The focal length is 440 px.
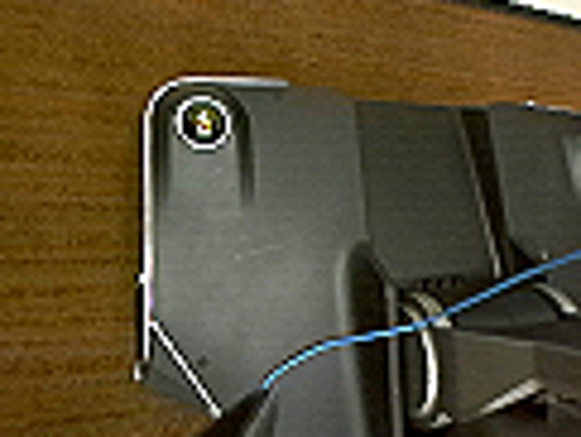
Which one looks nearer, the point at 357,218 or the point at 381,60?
the point at 357,218

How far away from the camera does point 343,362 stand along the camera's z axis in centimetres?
42.5

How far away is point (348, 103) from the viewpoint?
0.502 meters

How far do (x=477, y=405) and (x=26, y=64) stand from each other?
75.0cm

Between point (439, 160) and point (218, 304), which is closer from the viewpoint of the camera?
point (218, 304)

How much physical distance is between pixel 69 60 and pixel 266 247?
487 millimetres

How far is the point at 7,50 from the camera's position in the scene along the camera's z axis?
2.257 ft

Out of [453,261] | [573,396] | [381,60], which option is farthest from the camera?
[381,60]

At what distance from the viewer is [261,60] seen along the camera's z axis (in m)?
0.758

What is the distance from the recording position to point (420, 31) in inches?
33.10

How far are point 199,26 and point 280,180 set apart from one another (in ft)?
1.420

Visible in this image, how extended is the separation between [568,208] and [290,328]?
0.413m

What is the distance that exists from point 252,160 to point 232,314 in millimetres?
157

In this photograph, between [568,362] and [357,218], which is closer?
[568,362]

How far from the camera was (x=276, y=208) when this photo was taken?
0.456 metres

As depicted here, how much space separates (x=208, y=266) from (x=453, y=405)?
25.5cm

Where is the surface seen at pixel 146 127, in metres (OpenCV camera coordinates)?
(-0.138, -0.088, 0.439)

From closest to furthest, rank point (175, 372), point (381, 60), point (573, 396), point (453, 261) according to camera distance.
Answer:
point (573, 396) < point (175, 372) < point (453, 261) < point (381, 60)

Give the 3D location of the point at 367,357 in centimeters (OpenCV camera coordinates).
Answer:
(7.5, 13.5, 41.7)

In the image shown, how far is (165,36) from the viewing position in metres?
0.737

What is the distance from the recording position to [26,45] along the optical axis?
694 mm

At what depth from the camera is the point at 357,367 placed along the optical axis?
42.2cm

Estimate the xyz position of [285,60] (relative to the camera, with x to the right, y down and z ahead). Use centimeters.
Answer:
(-0.7, -27.4, 75.9)
